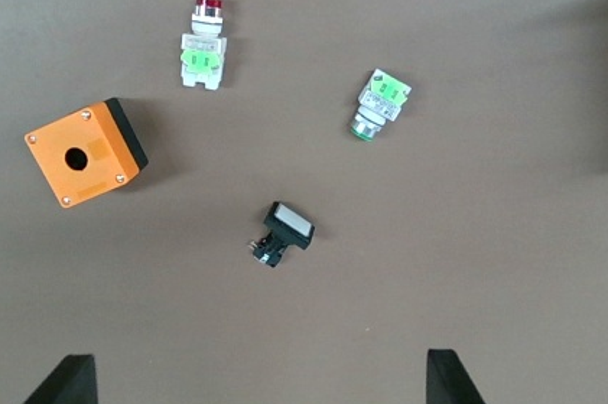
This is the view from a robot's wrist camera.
(1) If you kept only the pixel columns with index below width / 2, would the red button at (205, 46) still be visible?
Solution: yes
(2) To tow the red button at (205, 46) closer to the centre of the photo, which side of it should the rope be tied to, right or left?
Solution: right
(3) If this photo were mirrored left to right, would the orange box at (88, 155) end up on the right half?
Solution: yes
